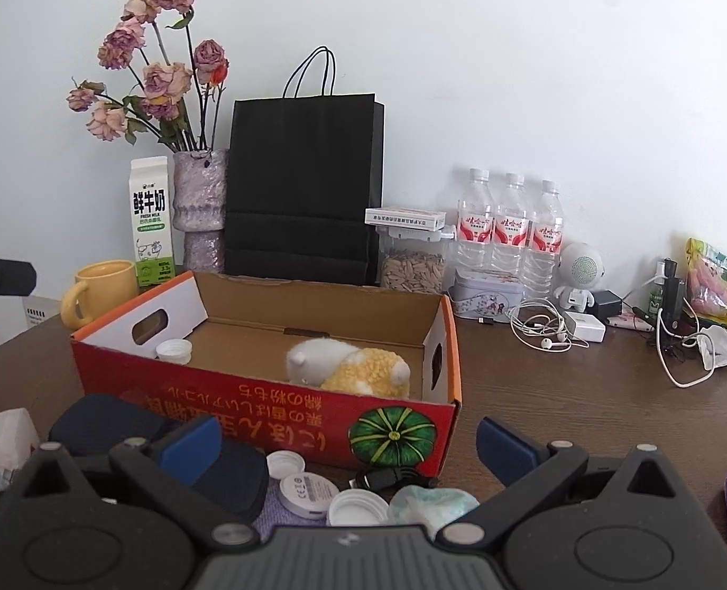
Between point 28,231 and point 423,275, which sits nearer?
point 423,275

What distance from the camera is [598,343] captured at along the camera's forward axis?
0.52 m

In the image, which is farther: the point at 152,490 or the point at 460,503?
the point at 460,503

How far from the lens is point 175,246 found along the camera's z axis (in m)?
0.71

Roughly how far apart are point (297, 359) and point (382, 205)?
0.43 m

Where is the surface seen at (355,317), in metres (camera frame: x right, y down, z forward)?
(-0.009, 0.026, 0.465)

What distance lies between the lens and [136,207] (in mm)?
590

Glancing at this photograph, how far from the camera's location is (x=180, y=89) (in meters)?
0.51

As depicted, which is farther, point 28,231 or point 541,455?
point 28,231

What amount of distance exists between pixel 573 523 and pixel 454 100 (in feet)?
2.25

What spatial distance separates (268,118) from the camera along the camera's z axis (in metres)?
0.58

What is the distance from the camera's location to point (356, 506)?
0.21 m

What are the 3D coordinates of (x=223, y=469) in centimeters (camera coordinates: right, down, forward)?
(-8.1, 10.0, 20.1)

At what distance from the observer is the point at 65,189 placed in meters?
0.83

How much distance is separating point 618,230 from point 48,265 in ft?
4.81

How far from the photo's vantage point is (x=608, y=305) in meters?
0.59

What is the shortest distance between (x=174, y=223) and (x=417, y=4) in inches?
23.53

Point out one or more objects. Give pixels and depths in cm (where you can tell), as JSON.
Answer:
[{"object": "seed jar", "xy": [413, 262], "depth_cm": 58.7}, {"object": "black cable plug", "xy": [392, 476]}, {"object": "open red cardboard box", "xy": [265, 410], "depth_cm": 25.4}, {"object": "white bottle cap", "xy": [175, 350], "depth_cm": 38.4}, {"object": "dark blue pouch", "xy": [222, 468]}, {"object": "pale crumpled wrapper", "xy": [434, 505], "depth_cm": 16.7}]
